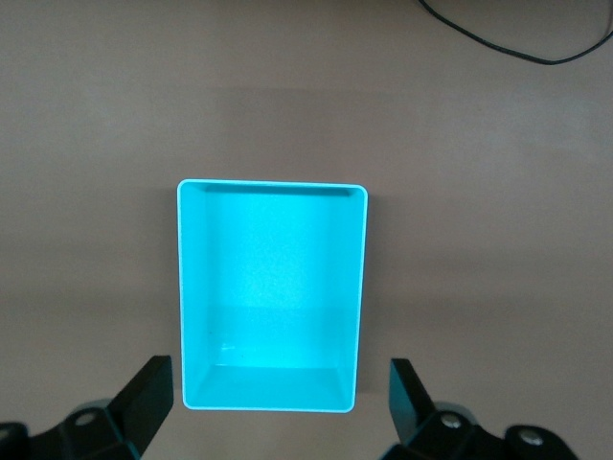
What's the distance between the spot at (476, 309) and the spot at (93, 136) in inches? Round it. 25
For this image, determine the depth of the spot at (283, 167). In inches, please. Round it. 22
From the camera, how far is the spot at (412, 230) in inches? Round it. 23
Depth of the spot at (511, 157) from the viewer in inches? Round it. 22
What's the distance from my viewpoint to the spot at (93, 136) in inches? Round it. 21
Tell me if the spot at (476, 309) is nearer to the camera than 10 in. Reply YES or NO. NO
